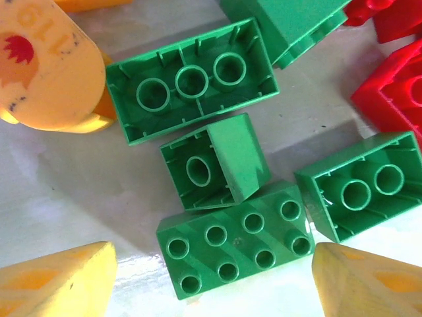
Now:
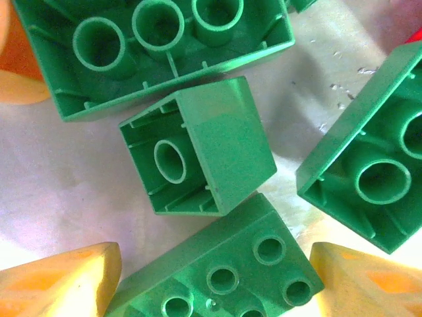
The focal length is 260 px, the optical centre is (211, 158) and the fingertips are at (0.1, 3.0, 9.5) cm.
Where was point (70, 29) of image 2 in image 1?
[131, 86]
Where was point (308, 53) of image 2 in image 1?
[290, 95]
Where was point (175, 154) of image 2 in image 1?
[203, 165]
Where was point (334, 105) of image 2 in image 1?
[311, 131]
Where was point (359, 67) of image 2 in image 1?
[327, 104]
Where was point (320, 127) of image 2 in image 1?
[301, 146]
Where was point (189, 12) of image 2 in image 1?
[211, 72]
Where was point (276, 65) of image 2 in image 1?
[268, 104]
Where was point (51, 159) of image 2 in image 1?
[105, 173]
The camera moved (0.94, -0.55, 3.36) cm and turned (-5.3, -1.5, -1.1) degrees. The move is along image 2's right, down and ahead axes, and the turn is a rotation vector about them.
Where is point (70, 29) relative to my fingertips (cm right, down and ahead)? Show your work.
In image 1: (131, 86)
Lens distortion: small
With the camera's turn undone = (131, 86) rotated by (5.3, 1.5, 1.1) degrees = (138, 59)
Disparity in x = 138 - 70 = 68 px
Pixels from centre = 138 - 211 = -73 px
Depth = (focal length * move right - pixels from centre * move ahead) / disparity = (260 * 0.94 - (-73) * 3.36) / 68 = (244.4 - (-245.28)) / 68 = 489.68 / 68 = 7.2 cm
Right of the camera = (x - centre x) * depth / focal length = (70 - 211) * 7.2 / 260 = -3.9 cm
Down from the camera = (y - centre y) * depth / focal length = (29 - 158) * 7.2 / 260 = -3.6 cm
Offset = (right, down, depth) - fingertips = (-3.9, -3.6, 7.2) - (0.1, 3.0, 9.5) = (-4.0, -6.6, -2.3) cm
Between the fingers? no
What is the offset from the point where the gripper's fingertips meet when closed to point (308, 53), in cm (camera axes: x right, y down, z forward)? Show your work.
In image 1: (290, 95)
Lens distortion: small
With the camera's turn undone = (290, 95) rotated by (5.3, 1.5, 1.1) degrees = (301, 70)
Disparity in y = 70 - 53 = 17 px
Pixels from centre = 70 - 158 = -88 px
Depth = (focal length * move down - pixels from centre * move ahead) / disparity = (260 * (-0.55) - (-88) * 3.36) / 17 = (-143 - (-295.68)) / 17 = 152.68 / 17 = 9.0 cm
Right of the camera = (x - centre x) * depth / focal length = (308 - 211) * 9.0 / 260 = 3.4 cm
Down from the camera = (y - centre y) * depth / focal length = (53 - 158) * 9.0 / 260 = -3.6 cm
Offset = (right, down, depth) - fingertips = (3.4, -3.6, 9.0) - (0.1, 3.0, 9.5) = (3.3, -6.6, -0.5) cm
Between the fingers? no
